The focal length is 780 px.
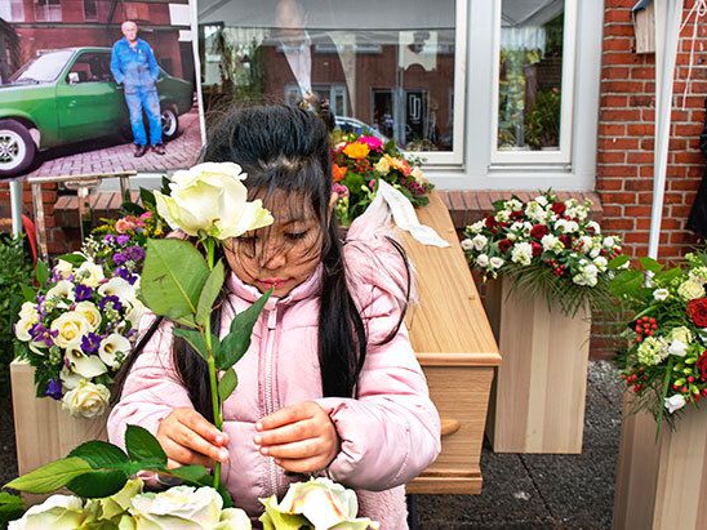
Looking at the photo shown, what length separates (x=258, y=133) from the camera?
134 centimetres

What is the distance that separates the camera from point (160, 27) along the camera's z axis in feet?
10.3

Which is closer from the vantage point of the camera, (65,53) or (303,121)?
(303,121)

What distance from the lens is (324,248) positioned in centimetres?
142

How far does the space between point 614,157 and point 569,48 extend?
0.70 m

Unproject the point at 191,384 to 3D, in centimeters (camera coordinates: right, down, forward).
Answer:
(-28, 21, 137)

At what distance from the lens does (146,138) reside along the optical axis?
3.15m

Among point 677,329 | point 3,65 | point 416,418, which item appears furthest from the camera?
point 3,65

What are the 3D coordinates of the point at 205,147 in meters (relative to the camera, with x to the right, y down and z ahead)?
(-0.27, -0.21, 1.41)

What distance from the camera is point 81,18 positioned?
3062 mm

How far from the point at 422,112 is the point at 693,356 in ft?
9.75

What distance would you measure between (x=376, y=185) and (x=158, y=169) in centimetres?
88

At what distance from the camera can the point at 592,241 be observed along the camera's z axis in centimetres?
322

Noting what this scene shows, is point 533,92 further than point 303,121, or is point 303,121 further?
point 533,92

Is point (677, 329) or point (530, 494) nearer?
point (677, 329)

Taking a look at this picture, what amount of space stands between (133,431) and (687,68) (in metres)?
4.27

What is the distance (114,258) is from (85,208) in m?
0.83

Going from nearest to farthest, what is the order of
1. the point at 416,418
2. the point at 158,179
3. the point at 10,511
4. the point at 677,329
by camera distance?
the point at 10,511 → the point at 416,418 → the point at 677,329 → the point at 158,179

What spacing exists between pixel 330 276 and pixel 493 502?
199cm

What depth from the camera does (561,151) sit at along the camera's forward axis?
4626 mm

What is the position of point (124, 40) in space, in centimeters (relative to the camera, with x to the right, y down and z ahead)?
(-89, -88, 308)

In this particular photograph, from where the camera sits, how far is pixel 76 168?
10.0 ft

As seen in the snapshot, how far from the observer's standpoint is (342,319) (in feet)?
4.54
